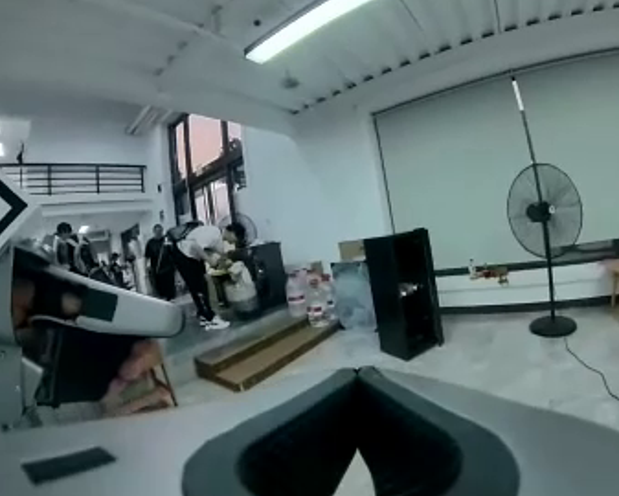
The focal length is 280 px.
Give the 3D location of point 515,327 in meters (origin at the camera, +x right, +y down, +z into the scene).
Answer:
(1.859, 0.770, 2.088)

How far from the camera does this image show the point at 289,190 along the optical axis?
4.219 m

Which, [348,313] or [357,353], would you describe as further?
[348,313]

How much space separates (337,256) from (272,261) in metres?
0.872

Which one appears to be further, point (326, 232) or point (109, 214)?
point (109, 214)

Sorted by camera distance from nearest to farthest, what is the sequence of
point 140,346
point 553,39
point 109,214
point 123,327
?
point 123,327 → point 140,346 → point 553,39 → point 109,214

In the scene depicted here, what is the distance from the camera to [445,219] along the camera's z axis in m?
2.970

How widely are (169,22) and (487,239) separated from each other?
352.4 centimetres

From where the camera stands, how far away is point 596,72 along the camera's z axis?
63.70 inches

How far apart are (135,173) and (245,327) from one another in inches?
278.66

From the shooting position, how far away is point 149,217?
7862 mm

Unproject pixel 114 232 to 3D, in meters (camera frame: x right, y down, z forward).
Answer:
(-6.449, -0.449, 8.507)

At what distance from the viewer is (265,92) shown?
3.150m

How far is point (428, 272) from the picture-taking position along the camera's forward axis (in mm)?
2195

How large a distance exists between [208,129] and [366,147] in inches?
174.93

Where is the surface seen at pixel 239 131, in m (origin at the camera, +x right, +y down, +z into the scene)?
(-1.445, -2.310, 5.329)

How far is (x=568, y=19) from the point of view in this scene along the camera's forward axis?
152.0 cm

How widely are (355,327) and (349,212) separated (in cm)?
146.9

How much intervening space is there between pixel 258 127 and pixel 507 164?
310.0 centimetres

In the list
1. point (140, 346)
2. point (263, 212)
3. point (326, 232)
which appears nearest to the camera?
point (140, 346)

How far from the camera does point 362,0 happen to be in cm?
133.8

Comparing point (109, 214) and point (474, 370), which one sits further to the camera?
point (109, 214)

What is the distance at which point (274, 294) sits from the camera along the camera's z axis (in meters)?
3.638
